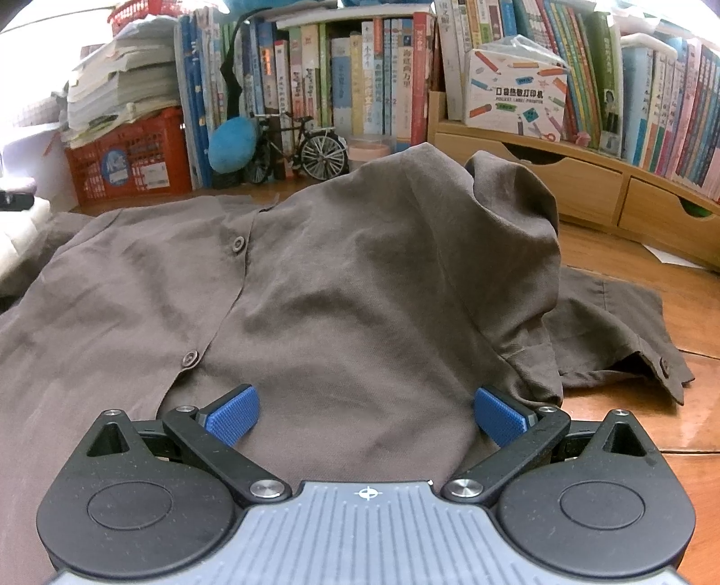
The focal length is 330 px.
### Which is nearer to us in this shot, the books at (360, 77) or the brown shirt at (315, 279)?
The brown shirt.

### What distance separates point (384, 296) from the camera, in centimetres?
16 cm.

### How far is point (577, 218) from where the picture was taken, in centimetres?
33 cm.

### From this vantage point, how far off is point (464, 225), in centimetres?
14 cm.

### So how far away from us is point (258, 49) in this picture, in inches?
13 in.

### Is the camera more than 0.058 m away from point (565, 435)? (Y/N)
Y.

